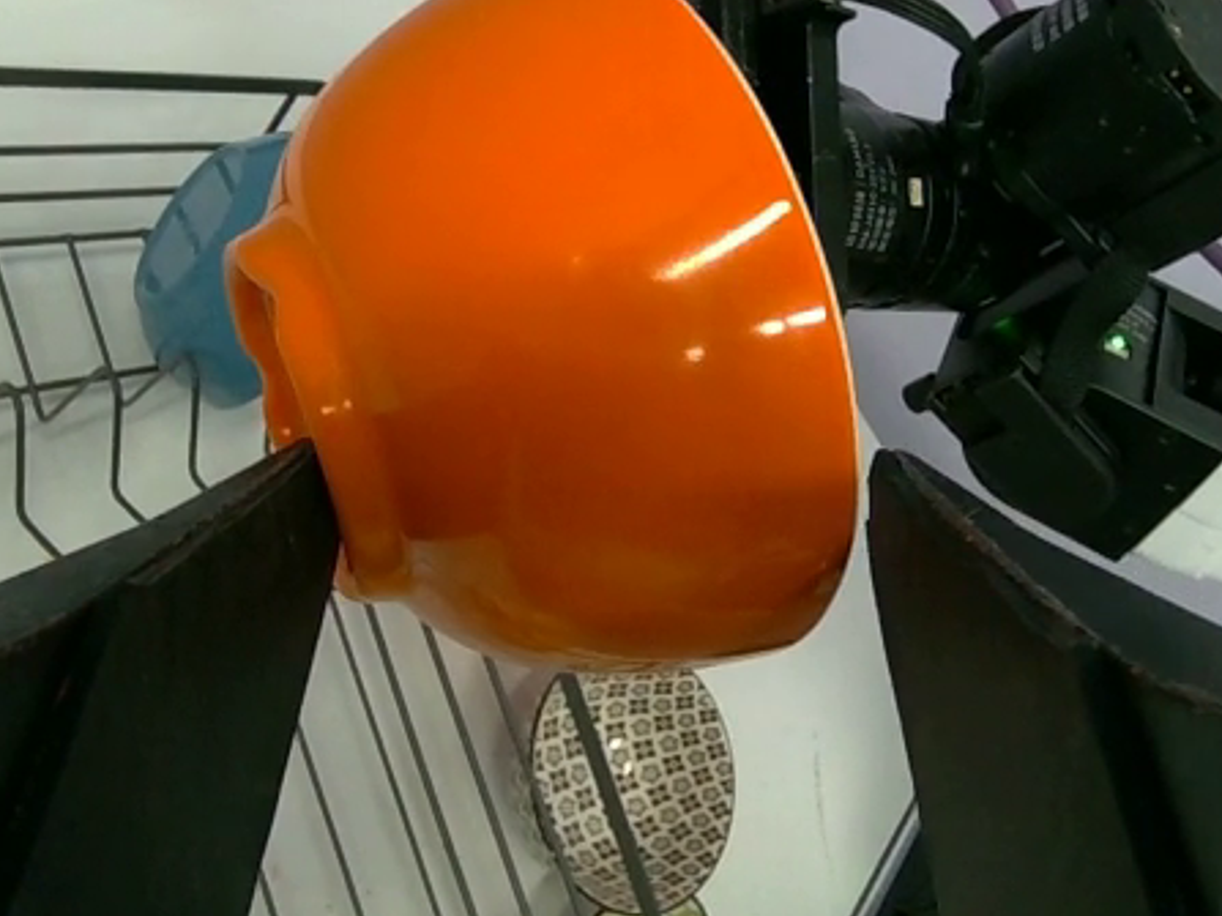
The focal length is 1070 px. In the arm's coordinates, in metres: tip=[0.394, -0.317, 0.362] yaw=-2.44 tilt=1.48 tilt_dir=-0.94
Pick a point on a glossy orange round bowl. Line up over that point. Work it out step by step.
Glossy orange round bowl: at (572, 307)
Where the gripper would land: (19, 787)
Gap right in the picture ≈ -0.024 m (as if seen from straight overhead; perspective puts the point's pixel right of the landing spot)
Gap up in the picture ≈ 0.002 m
Picture right, in the arm's axes = (cos(yaw), sin(yaw)) = (cos(-2.44), sin(-2.44)) = (-0.764, -0.645)
Picture up, in the arm's axes = (-sin(yaw), cos(yaw)) = (0.645, -0.764)
Move = gap right × picture right + gap up × picture up = -0.024 × (-0.764, -0.645) + 0.002 × (0.645, -0.764) = (0.020, 0.014) m
Target = tip + move = (0.394, -0.317) + (0.020, 0.014) = (0.414, -0.303) m
Length of the move = √(0.020² + 0.014²) = 0.024 m
Already lined up (within 0.02 m)? 0.024 ≥ 0.02, so no
